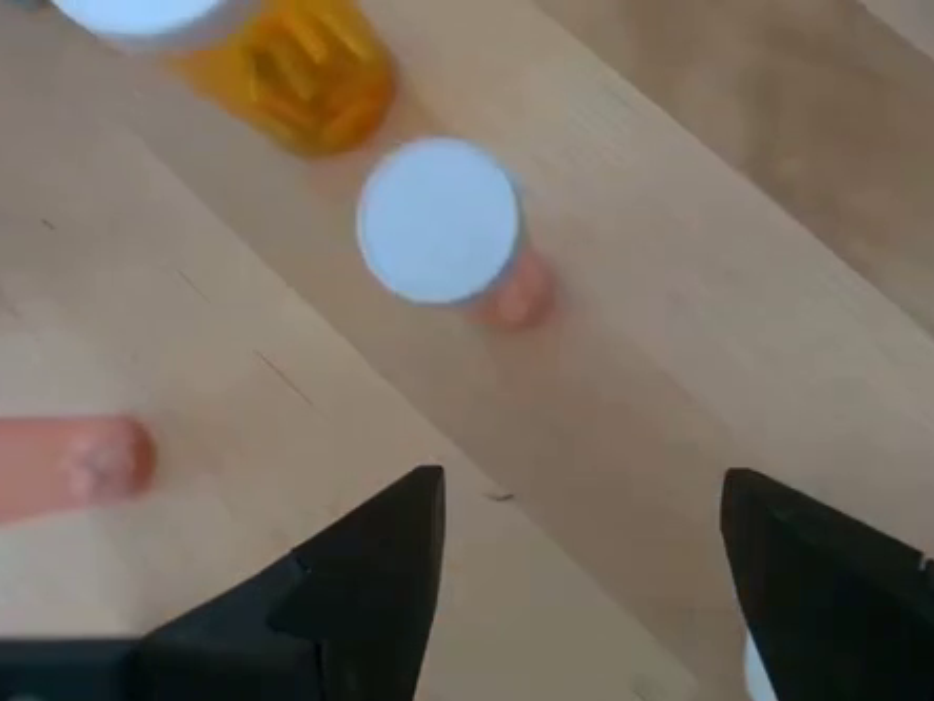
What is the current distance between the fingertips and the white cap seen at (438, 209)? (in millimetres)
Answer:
51
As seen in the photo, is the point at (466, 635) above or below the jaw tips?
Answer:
below
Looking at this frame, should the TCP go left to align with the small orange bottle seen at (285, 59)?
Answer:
yes
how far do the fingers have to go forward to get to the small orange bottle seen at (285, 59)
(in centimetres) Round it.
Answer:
8
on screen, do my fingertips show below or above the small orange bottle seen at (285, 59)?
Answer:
below
